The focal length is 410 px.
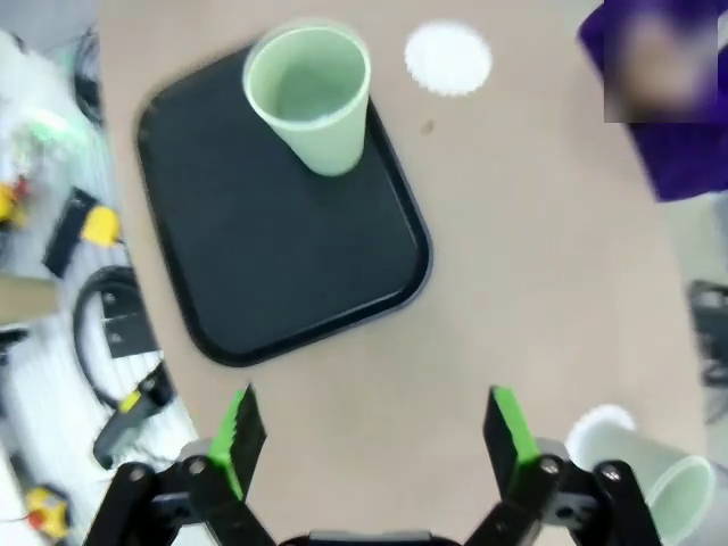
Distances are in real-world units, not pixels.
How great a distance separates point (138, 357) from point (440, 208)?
0.483m

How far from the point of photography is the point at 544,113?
1.325 ft

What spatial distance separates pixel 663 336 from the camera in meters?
0.394

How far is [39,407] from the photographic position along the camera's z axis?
1.798 feet

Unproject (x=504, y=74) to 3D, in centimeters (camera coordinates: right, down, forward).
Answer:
(15.0, -23.5, 40.7)

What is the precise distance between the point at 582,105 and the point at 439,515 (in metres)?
0.491

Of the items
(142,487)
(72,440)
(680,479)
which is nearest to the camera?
(142,487)

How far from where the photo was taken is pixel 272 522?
0.403m

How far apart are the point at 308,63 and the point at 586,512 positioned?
33.7cm

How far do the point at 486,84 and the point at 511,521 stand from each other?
1.444ft

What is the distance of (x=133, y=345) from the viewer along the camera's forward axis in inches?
21.30

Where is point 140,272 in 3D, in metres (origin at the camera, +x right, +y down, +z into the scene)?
(-0.255, -0.013, 0.411)

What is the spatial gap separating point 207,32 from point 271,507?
569mm

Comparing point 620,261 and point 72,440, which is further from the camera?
point 72,440

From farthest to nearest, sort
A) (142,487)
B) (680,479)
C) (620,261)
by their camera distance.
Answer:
1. (620,261)
2. (680,479)
3. (142,487)

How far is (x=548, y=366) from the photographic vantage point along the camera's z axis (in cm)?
40.0

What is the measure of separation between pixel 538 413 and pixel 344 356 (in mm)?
215

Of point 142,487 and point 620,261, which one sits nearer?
point 142,487

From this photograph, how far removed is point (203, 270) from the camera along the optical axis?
40.7 centimetres

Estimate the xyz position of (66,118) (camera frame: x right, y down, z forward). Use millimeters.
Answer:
(-530, -288, 540)

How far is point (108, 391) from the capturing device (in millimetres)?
549

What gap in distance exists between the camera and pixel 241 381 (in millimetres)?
407

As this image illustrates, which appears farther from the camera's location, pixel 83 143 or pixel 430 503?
pixel 83 143
